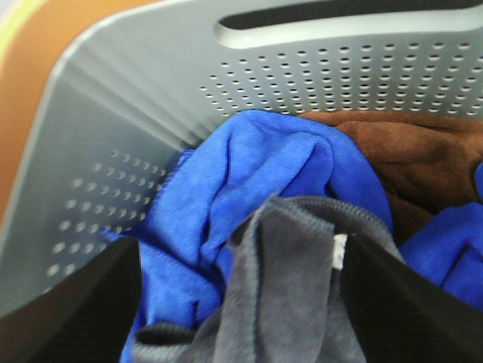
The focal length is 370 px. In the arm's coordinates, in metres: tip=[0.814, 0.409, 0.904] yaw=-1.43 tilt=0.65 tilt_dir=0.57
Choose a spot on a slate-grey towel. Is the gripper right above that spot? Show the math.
Slate-grey towel: at (290, 290)
Where the gripper would land: (258, 260)
Error right in the image ≈ 0.011 m
Error up in the image ≈ -0.011 m
Image right, in the arm's axes = (cos(yaw), sin(yaw)) = (cos(-1.43), sin(-1.43)) = (0.140, -0.990)
Image up, in the arm's axes = (-sin(yaw), cos(yaw)) = (0.990, 0.140)
Move = error right × image right + error up × image up = 0.011 × (0.140, -0.990) + (-0.011) × (0.990, 0.140) = (-0.009, -0.012) m
Goal = tip + move = (0.814, 0.409) + (-0.009, -0.012) = (0.805, 0.397) m
Distance to move = √((-0.009)² + (-0.012)²) = 0.015 m
Lined up (within 0.02 m)? 0.015 < 0.02, so yes
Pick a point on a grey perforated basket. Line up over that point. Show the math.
Grey perforated basket: at (143, 98)
Where the gripper would land: (258, 260)
Error right in the image ≈ -0.074 m
Error up in the image ≈ 0.086 m
Image right, in the arm's axes = (cos(yaw), sin(yaw)) = (cos(-1.43), sin(-1.43)) = (0.140, -0.990)
Image up, in the arm's axes = (-sin(yaw), cos(yaw)) = (0.990, 0.140)
Move = error right × image right + error up × image up = -0.074 × (0.140, -0.990) + 0.086 × (0.990, 0.140) = (0.075, 0.085) m
Goal = tip + move = (0.814, 0.409) + (0.075, 0.085) = (0.889, 0.494) m
Distance to move = √(0.075² + 0.085²) = 0.113 m
Lined up already (within 0.02 m)? 0.113 ≥ 0.02, so no
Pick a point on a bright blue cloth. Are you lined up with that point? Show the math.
Bright blue cloth: at (250, 174)
Where the gripper would land: (258, 260)
Error right in the image ≈ -0.021 m
Error up in the image ≈ 0.048 m
Image right, in the arm's axes = (cos(yaw), sin(yaw)) = (cos(-1.43), sin(-1.43)) = (0.140, -0.990)
Image up, in the arm's axes = (-sin(yaw), cos(yaw)) = (0.990, 0.140)
Move = error right × image right + error up × image up = -0.021 × (0.140, -0.990) + 0.048 × (0.990, 0.140) = (0.045, 0.028) m
Goal = tip + move = (0.814, 0.409) + (0.045, 0.028) = (0.859, 0.437) m
Distance to move = √(0.045² + 0.028²) = 0.053 m
Lined up (within 0.02 m)? 0.053 ≥ 0.02, so no
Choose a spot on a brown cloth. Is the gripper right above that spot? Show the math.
Brown cloth: at (407, 159)
Where the gripper would land: (258, 260)
Error right in the image ≈ 0.071 m
Error up in the image ≈ 0.060 m
Image right, in the arm's axes = (cos(yaw), sin(yaw)) = (cos(-1.43), sin(-1.43)) = (0.140, -0.990)
Image up, in the arm's axes = (-sin(yaw), cos(yaw)) = (0.990, 0.140)
Move = error right × image right + error up × image up = 0.071 × (0.140, -0.990) + 0.060 × (0.990, 0.140) = (0.069, -0.062) m
Goal = tip + move = (0.814, 0.409) + (0.069, -0.062) = (0.883, 0.347) m
Distance to move = √(0.069² + (-0.062)²) = 0.093 m
Lined up (within 0.02 m)? 0.093 ≥ 0.02, so no
